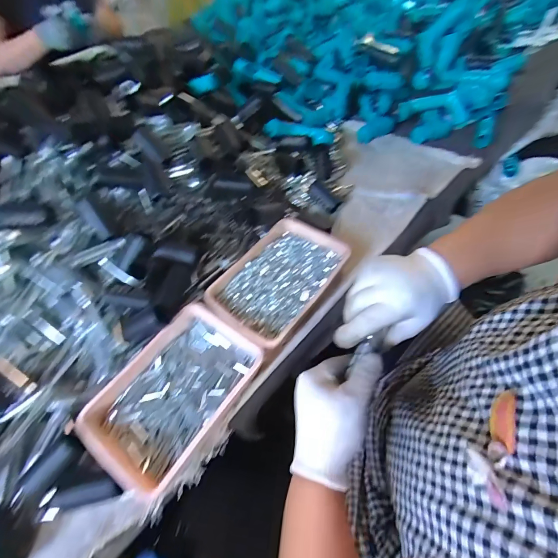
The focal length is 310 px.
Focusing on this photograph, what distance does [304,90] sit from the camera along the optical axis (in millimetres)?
780

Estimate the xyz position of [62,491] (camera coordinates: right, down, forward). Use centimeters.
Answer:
(-23.8, 23.3, 34.3)

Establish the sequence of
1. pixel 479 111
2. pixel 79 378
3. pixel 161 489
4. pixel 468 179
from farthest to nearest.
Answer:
pixel 479 111, pixel 468 179, pixel 79 378, pixel 161 489

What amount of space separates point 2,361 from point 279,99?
0.71 metres

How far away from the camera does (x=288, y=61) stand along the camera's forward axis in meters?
0.80

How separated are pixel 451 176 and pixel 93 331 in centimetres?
68.6

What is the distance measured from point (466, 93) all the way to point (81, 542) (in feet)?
3.36

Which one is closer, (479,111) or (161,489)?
(161,489)

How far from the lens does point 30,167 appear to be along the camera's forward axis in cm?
47.7

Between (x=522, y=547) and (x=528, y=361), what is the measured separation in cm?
10.1

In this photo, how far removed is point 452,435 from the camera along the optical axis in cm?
23.6

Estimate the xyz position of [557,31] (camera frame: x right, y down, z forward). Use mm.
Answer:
(751, -666, 840)

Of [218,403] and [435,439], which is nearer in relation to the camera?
[435,439]

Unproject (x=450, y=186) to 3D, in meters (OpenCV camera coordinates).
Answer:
(0.333, -0.179, 0.604)

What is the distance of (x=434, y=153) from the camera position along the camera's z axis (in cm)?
67.4

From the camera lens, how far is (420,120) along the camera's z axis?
731 mm

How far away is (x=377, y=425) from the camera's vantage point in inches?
17.78

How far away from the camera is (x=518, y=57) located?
2.443 ft

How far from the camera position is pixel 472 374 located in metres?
0.26

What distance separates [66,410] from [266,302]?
292mm

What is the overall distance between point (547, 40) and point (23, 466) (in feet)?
4.64

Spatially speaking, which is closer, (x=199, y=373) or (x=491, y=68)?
(x=199, y=373)

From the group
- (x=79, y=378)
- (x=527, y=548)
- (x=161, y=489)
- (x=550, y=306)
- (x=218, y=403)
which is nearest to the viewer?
(x=527, y=548)
